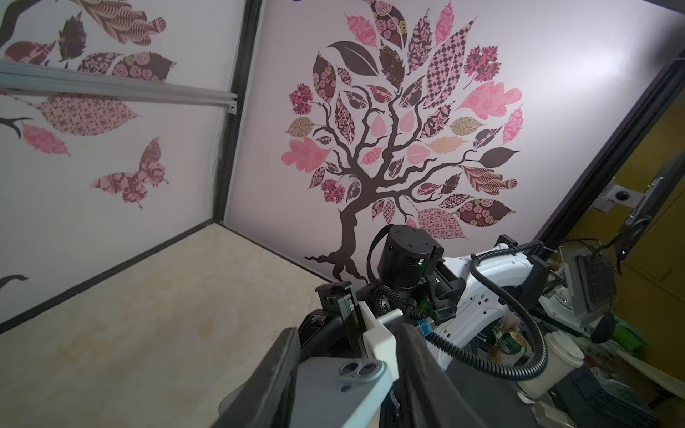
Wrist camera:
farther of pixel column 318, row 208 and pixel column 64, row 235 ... pixel column 318, row 208
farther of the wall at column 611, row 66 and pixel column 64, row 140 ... the wall at column 611, row 66
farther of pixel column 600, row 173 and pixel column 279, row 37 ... pixel column 279, row 37
